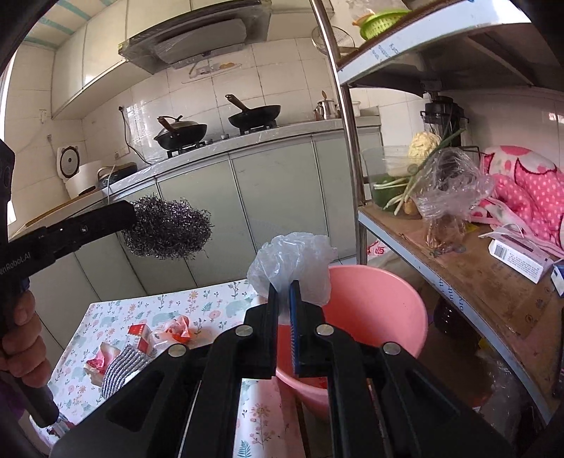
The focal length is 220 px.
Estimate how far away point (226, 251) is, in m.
1.125
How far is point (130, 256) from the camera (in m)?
1.052
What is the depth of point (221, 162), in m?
0.947
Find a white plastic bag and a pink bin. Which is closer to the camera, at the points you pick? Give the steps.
White plastic bag: at (302, 256), depth ≈ 12.6 cm
Pink bin: at (373, 304), depth ≈ 33.7 cm
Comparison: 12.6 < 33.7
Closer: white plastic bag
